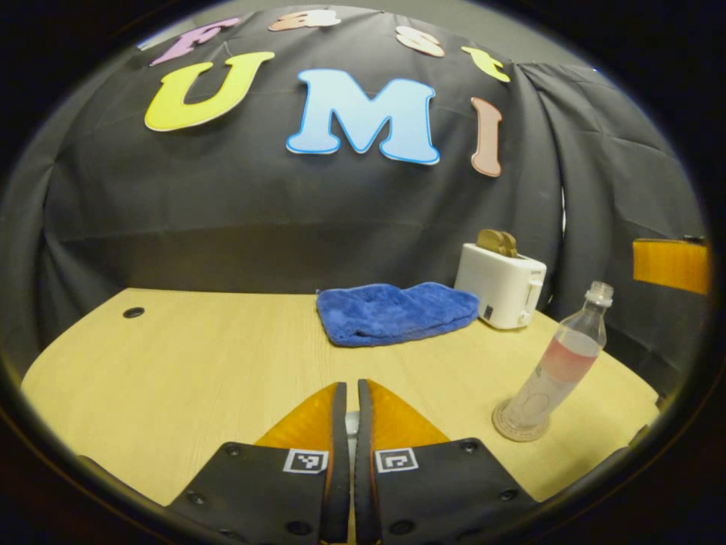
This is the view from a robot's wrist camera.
<question>Which is the more faraway one, the spot at pixel x=224, y=199 or the spot at pixel x=307, y=428?</question>
<answer>spot at pixel x=224, y=199</answer>
<question>Which is at less depth: the spot at pixel x=482, y=166 or the spot at pixel x=461, y=411?</question>
<answer>spot at pixel x=461, y=411</answer>
<question>Report the point-to-point distance between the spot at pixel x=321, y=147 and the spot at pixel x=307, y=428. In mm, please. Roughly is fine.</question>
<answer>582</answer>
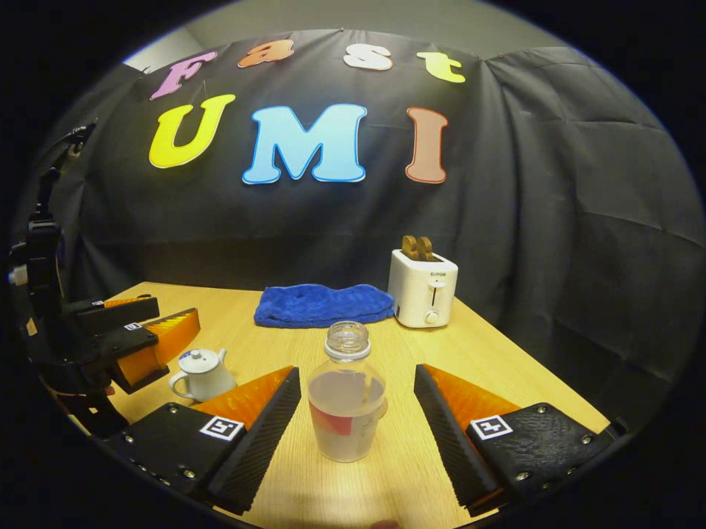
<question>Which is the more faraway one, the spot at pixel x=162, y=286 or the spot at pixel x=404, y=369?</question>
<answer>spot at pixel x=162, y=286</answer>
<question>Report the point-to-point distance between the spot at pixel x=290, y=190 and the spot at pixel x=404, y=369. In mm, please. Roughly is fine.</question>
<answer>542</answer>
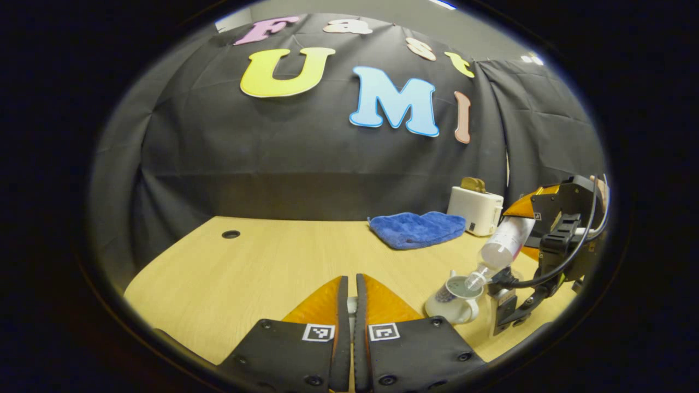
<question>Which is the more faraway one, the spot at pixel x=389, y=105 or the spot at pixel x=269, y=251?</question>
<answer>spot at pixel x=389, y=105</answer>
<question>Report the point-to-point distance between the spot at pixel x=286, y=114 and the spot at pixel x=240, y=254. In mm, please. Roughly is fine.</question>
<answer>507</answer>
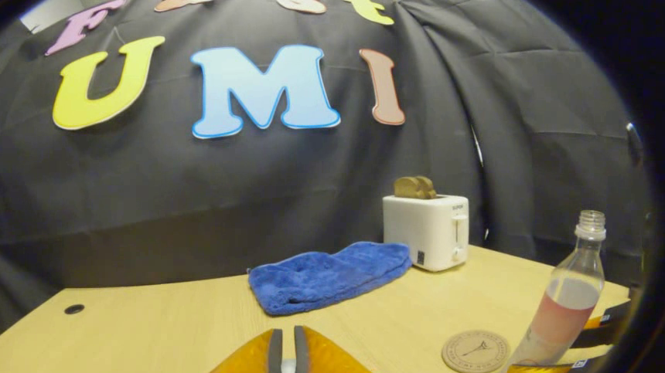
<question>Which is the more faraway one, the spot at pixel x=118, y=333 or the spot at pixel x=333, y=252?</question>
<answer>spot at pixel x=333, y=252</answer>
<question>Report the point-to-point distance between the spot at pixel x=356, y=355 and the spot at pixel x=389, y=55. In mm, please. Roughly is fine.</question>
<answer>1014</answer>
